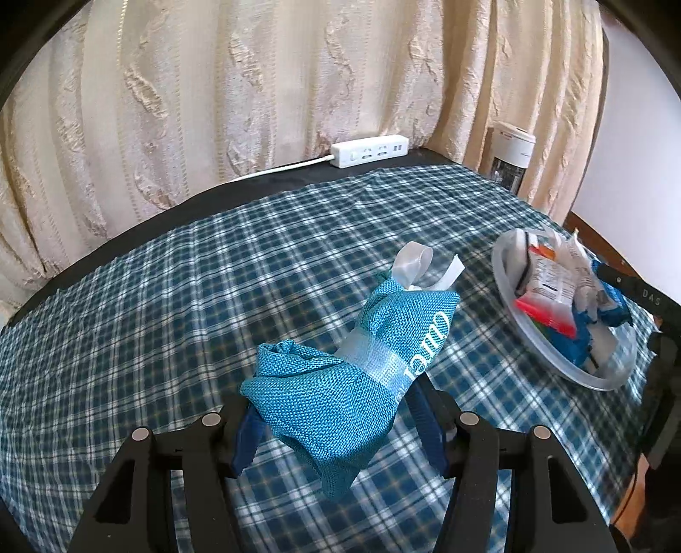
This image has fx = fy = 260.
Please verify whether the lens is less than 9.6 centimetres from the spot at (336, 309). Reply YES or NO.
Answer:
NO
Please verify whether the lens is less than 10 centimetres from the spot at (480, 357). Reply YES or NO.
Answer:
NO
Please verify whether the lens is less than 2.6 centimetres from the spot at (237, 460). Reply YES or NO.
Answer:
NO
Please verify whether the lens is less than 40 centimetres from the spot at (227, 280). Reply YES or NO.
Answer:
YES
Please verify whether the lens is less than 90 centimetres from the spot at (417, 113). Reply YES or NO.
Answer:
YES
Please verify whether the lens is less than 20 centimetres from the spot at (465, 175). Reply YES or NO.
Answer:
NO
